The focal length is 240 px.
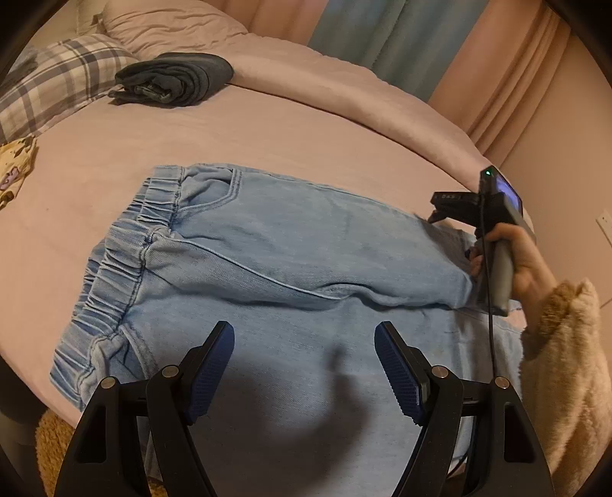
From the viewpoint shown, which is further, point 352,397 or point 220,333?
point 352,397

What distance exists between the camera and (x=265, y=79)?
0.444 m

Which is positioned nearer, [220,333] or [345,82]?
[220,333]

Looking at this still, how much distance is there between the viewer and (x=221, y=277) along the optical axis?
0.442 feet

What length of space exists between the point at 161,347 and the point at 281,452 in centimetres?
9.6

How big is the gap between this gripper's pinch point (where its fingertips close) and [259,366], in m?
0.041

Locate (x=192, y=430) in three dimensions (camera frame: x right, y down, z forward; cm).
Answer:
(-6.3, 9.6, 9.8)

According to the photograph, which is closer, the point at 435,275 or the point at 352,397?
the point at 352,397

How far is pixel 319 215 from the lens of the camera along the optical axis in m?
0.242

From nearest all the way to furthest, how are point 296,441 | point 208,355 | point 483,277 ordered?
1. point 208,355
2. point 296,441
3. point 483,277

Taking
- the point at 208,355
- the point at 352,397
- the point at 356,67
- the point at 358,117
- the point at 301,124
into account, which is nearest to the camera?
the point at 208,355

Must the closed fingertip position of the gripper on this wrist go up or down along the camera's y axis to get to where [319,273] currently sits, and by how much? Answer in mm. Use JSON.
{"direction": "up", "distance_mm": 27}

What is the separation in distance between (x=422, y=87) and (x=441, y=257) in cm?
128.7

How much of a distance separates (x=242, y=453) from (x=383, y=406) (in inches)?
4.04

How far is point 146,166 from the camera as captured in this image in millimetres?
210

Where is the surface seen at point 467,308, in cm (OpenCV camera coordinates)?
(19.7, 5.6, 23.2)

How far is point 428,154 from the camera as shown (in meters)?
0.536

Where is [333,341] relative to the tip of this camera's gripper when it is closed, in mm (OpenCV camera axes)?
(21, 22, 31)

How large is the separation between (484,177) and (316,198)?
21.8cm

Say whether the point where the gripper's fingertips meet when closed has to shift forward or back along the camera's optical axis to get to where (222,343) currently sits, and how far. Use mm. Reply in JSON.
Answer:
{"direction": "back", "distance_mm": 36}

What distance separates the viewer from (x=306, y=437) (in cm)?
11.7

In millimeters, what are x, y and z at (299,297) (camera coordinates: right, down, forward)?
(-3, 24, 159)

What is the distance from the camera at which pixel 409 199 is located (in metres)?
0.356

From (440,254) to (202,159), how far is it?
326mm

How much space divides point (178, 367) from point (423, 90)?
153.7cm

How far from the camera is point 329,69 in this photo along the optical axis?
670mm

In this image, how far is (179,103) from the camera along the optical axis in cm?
31.9
